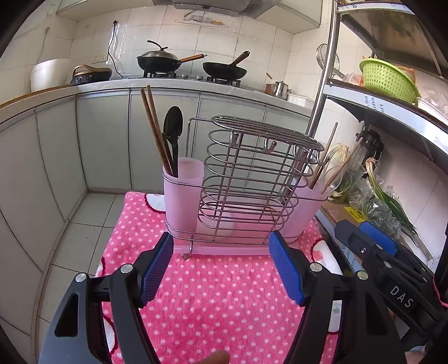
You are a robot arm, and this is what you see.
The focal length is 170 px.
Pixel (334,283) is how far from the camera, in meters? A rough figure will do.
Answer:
0.07
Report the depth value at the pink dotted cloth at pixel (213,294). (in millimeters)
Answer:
249
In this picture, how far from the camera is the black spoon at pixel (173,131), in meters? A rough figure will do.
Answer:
0.23
